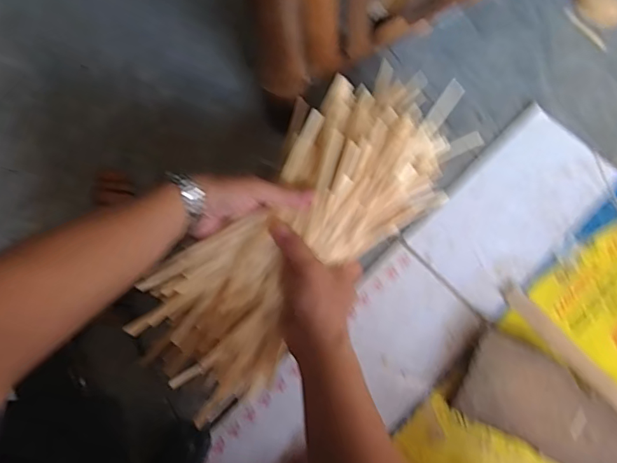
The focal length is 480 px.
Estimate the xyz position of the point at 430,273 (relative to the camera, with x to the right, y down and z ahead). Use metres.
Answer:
(0.152, 0.053, 0.606)

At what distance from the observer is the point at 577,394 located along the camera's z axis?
542 millimetres

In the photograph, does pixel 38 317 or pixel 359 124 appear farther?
pixel 359 124

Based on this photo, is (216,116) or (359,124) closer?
(359,124)

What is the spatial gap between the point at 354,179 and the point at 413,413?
28.4 cm

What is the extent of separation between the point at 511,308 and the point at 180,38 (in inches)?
23.73

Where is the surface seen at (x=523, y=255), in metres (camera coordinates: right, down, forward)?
(0.275, 0.031, 0.618)

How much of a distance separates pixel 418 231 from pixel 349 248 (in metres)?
0.147

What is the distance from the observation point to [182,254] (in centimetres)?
51.0

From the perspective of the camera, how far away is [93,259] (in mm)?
374

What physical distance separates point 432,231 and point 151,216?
1.177 ft

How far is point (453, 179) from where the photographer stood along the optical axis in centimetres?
64.3

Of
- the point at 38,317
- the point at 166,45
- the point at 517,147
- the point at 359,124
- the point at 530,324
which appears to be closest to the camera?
the point at 38,317

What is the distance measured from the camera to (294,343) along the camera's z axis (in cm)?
46.3

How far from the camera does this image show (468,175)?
648 millimetres

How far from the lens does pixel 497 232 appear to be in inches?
24.82

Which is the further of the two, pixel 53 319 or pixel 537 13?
pixel 537 13

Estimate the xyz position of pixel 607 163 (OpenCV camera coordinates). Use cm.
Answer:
(40.1, -9.1, 65.0)

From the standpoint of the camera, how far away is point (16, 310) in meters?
0.319

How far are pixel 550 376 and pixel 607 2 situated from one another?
1.801 feet

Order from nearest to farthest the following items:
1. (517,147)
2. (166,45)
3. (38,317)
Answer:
1. (38,317)
2. (517,147)
3. (166,45)

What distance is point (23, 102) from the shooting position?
0.689 metres
